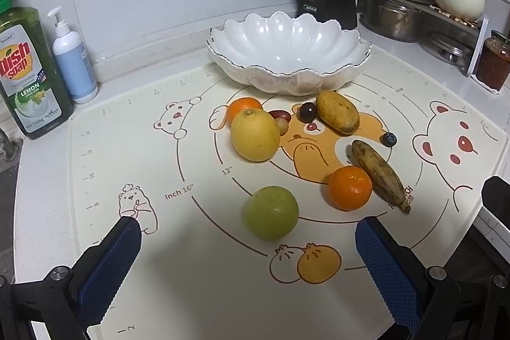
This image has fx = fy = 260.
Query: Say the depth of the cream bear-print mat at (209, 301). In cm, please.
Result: Roughly 19.2 cm
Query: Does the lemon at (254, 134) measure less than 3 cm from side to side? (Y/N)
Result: N
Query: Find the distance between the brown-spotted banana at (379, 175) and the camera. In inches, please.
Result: Roughly 10.1 in
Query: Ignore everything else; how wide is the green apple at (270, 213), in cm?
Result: Roughly 4.9 cm
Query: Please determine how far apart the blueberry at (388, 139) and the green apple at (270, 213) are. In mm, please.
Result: Roughly 201 mm
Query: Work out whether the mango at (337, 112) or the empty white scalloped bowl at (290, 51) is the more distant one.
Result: The empty white scalloped bowl
